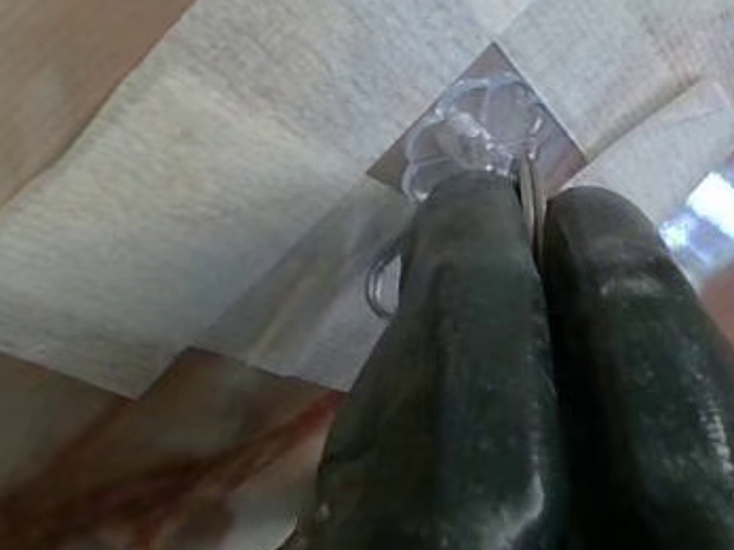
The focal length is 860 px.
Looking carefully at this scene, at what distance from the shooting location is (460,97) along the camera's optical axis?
113 mm

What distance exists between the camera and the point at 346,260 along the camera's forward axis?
0.410 feet

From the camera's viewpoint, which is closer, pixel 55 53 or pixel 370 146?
pixel 55 53

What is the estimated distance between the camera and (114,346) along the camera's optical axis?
11.6 centimetres

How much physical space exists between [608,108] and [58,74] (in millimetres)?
82

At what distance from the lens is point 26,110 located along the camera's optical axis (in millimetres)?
88

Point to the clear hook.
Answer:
(471, 133)

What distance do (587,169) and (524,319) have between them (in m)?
0.08

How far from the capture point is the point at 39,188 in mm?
94

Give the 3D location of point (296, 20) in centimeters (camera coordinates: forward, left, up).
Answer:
(9.3, 0.8, 2.9)

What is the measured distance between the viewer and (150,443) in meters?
0.14

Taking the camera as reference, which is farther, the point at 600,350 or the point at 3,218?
the point at 3,218

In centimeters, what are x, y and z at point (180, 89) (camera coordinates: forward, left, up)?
(9.3, 2.0, 2.0)

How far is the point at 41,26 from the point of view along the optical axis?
0.273 ft

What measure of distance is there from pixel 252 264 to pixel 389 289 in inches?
1.04

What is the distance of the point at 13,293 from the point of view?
10.3cm

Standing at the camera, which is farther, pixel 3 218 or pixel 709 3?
pixel 709 3

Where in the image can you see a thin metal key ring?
[389,279]

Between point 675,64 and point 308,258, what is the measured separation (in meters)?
0.07
